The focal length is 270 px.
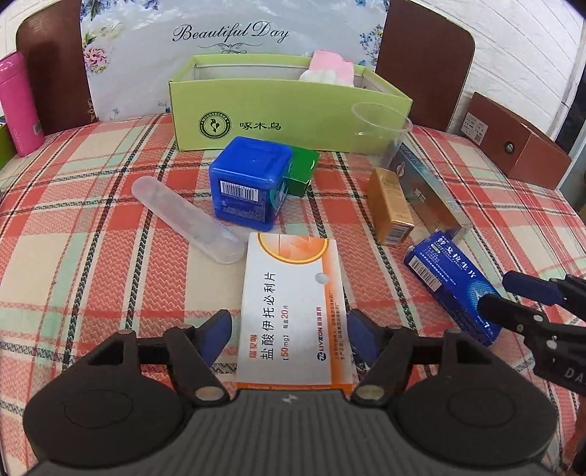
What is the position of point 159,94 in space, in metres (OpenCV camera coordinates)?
(-0.209, -0.248, 0.353)

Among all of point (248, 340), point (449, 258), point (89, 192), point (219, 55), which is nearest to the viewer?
point (248, 340)

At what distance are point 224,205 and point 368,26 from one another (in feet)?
1.244

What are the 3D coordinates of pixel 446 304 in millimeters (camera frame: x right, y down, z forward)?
(130, 47, 195)

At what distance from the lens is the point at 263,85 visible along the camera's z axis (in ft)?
0.795

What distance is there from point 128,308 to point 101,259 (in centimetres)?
5.7

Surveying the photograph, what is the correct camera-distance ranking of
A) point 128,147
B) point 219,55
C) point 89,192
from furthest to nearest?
point 219,55, point 128,147, point 89,192

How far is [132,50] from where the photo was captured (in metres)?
0.279

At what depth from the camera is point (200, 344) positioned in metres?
0.102

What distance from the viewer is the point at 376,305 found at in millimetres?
195

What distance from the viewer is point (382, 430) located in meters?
0.047

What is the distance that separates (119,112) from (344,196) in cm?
40.0

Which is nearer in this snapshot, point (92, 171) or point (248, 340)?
point (248, 340)

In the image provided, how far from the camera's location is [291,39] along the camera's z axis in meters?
0.325

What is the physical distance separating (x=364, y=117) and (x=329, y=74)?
0.111 m

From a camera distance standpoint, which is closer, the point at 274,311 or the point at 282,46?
the point at 274,311

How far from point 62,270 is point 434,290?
12.48 inches

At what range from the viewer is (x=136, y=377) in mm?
60

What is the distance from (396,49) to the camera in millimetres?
347

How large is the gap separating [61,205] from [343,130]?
33.5cm

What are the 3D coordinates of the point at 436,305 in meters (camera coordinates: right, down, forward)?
(0.123, 0.048, 0.201)

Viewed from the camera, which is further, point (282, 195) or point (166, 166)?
point (166, 166)

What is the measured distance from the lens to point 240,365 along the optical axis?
139 mm
